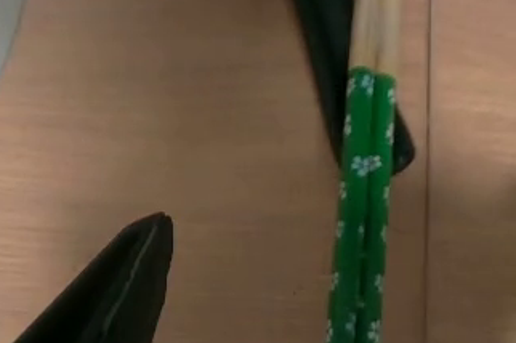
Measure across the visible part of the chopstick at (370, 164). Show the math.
True size: about 1.3 cm
Edge pixels: (343, 163), (389, 166)
Size in the image = sqrt((389 - 343)^2 + (166 - 163)^2) = 46 px
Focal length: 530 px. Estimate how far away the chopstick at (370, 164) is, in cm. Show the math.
Depth = focal length * true size / size in the image = 530 * 1.3 / 46 = 15.0 cm
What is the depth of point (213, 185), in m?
0.153
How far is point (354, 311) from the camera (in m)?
0.147
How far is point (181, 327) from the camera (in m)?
0.146
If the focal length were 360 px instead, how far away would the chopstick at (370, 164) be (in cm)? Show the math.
Depth = focal length * true size / size in the image = 360 * 1.3 / 46 = 10.2 cm
